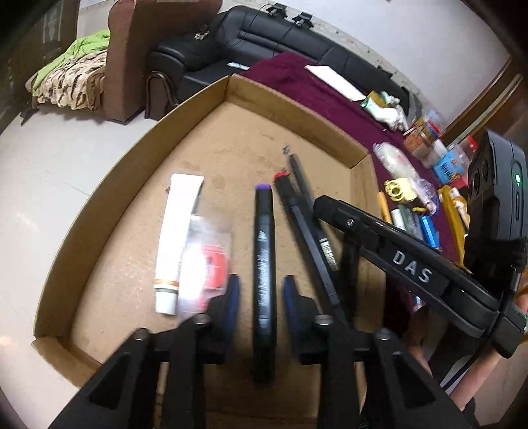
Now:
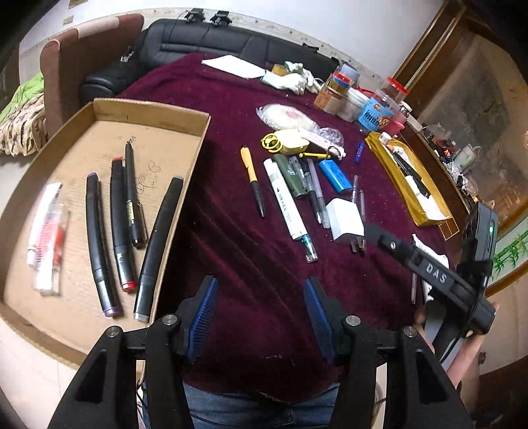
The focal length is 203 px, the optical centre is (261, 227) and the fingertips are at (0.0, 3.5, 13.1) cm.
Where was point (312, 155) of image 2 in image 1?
[418, 209]
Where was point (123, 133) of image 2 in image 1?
[274, 134]
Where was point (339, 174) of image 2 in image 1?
[433, 232]
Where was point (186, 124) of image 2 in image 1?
[342, 151]
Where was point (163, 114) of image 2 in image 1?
[322, 130]
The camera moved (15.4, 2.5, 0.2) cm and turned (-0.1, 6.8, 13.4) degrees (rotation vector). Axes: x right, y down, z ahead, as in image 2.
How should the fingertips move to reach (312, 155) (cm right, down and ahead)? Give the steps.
Match in image 1: (418, 209)
Lens distortion: too large to triangulate
Estimated depth ≈ 32.1 cm
Right of the camera ≈ 8.7 cm
Down from the camera ≈ -12.2 cm
Offset = (right, down, depth) − fingertips = (8.7, -12.2, 32.1) − (0.0, 3.5, 13.1) = (8.7, -15.7, 19.0) cm
If I closed now, would that point be between the fingertips? no
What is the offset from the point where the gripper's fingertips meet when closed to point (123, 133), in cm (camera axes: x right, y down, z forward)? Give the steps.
Match in image 1: (274, 134)
Lens distortion: too large to triangulate
Estimated depth ≈ 21.3 cm
Right of the camera ≈ -19.2 cm
Down from the camera ≈ -13.2 cm
Offset = (right, down, depth) − fingertips = (-19.2, -13.2, 21.3) − (0.0, 3.5, 13.1) = (-19.2, -16.7, 8.2) cm
If I closed now, would that point be between the fingertips? no
